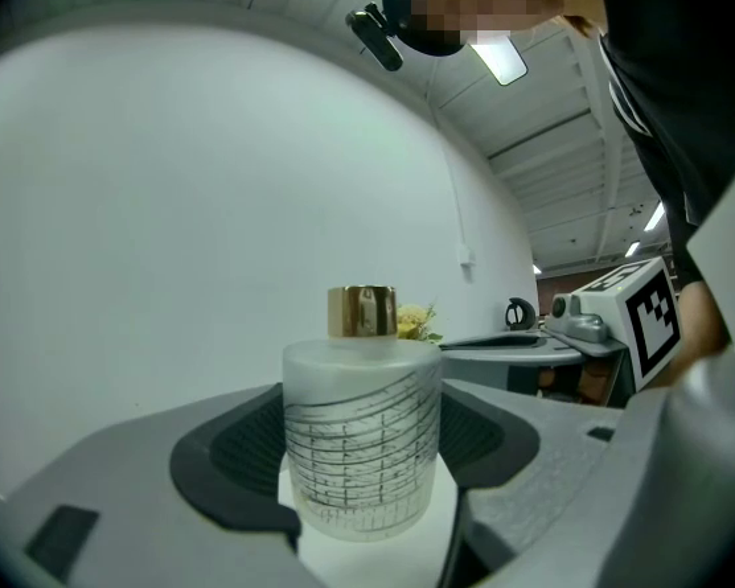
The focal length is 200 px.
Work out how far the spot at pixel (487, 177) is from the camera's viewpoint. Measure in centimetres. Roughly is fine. 114 cm.
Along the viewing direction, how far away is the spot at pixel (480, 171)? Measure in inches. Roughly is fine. 42 in.
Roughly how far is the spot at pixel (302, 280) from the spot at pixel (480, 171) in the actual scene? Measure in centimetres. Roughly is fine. 134 cm.
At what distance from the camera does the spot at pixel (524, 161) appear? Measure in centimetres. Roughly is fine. 131 cm.
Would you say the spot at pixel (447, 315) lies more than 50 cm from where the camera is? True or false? True.
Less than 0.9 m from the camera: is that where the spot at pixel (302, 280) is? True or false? True.
